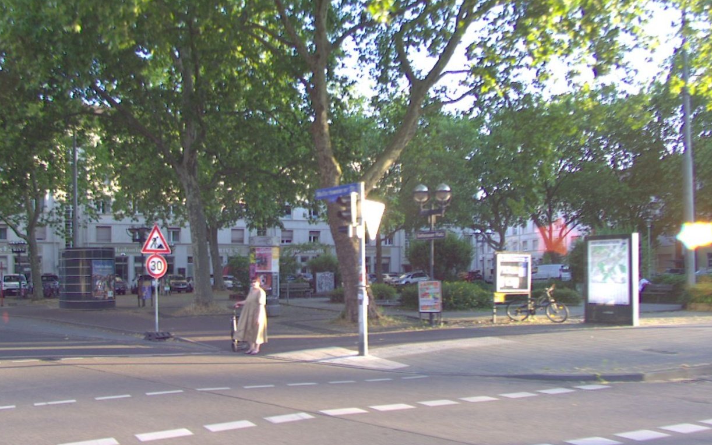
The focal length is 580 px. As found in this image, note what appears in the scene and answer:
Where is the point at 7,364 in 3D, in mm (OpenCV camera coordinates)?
(-6346, 2510, 9653)

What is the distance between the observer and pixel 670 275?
2822cm

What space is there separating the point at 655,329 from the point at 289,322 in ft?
32.3

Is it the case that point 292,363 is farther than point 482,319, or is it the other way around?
point 482,319

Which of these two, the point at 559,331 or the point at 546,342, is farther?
the point at 559,331

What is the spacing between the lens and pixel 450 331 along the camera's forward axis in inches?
603

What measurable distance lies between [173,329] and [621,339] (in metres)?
11.5

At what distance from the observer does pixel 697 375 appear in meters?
10.1

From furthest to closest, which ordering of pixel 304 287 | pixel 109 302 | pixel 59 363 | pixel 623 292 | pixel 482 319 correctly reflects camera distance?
pixel 304 287 → pixel 109 302 → pixel 482 319 → pixel 623 292 → pixel 59 363

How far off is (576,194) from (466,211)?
15.3 meters

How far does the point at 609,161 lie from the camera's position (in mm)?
56594

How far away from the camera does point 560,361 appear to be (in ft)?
34.7

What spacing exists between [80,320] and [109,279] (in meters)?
3.67

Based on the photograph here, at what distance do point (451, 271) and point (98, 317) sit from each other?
73.9ft

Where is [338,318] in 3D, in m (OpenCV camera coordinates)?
(-0.63, 3.19, 19.74)

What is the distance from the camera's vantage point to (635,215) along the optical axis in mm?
58076

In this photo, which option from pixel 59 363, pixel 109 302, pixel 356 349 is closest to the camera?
pixel 59 363

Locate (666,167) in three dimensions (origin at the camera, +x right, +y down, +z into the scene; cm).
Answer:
(2797, -470, 5896)

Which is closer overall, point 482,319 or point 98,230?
point 482,319

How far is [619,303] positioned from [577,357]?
21.1 ft

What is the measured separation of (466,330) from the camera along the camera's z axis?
50.8 ft

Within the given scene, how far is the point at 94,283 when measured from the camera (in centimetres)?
2395

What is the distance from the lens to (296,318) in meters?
20.1
